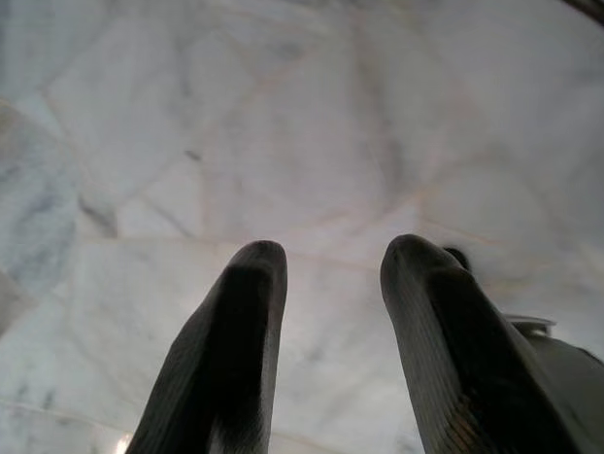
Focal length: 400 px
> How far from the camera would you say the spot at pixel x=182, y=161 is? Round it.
81 cm.
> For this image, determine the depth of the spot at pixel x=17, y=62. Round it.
90 cm.
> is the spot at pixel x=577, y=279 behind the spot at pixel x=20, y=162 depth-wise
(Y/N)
N.
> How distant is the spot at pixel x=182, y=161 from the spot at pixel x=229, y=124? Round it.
12 cm.
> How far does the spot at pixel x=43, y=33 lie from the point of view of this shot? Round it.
88 cm.
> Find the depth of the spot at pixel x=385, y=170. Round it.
67 cm.
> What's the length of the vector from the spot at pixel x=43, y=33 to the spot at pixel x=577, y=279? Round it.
115 cm.
